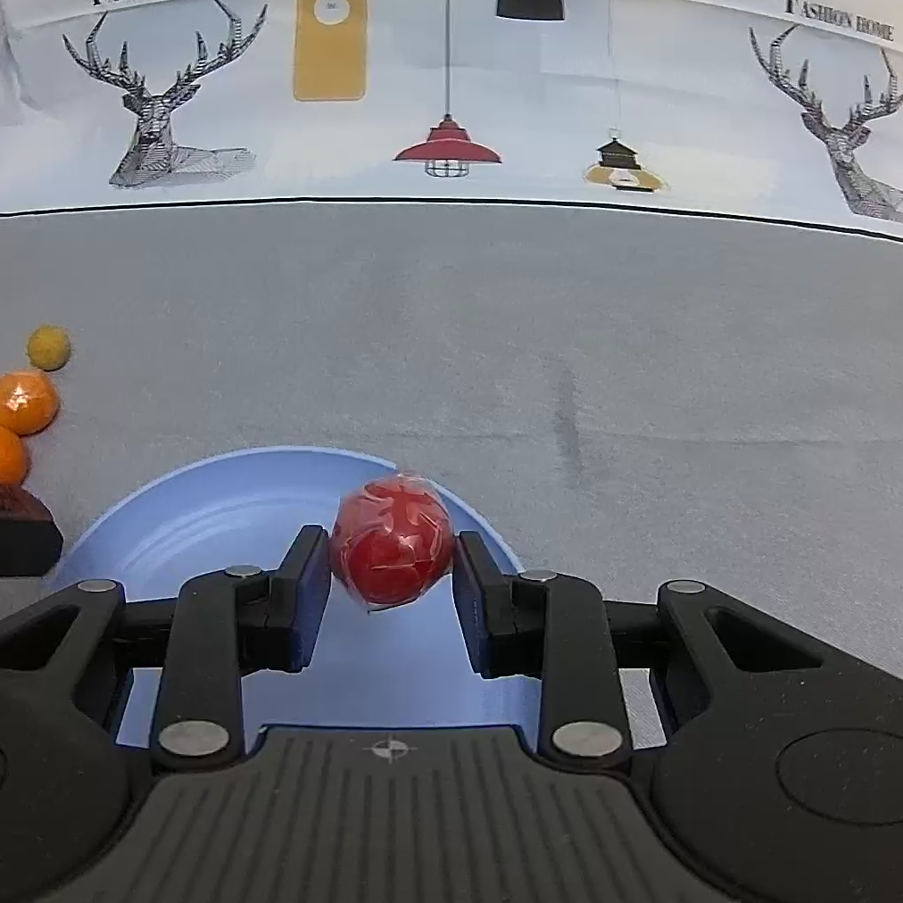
Grasp planning: width of the wrapped red fruit? (Unit: cm)
2.7 centimetres

Can you tell how far the wrapped red fruit is from the camera? (Unit: cm)
13.0 centimetres

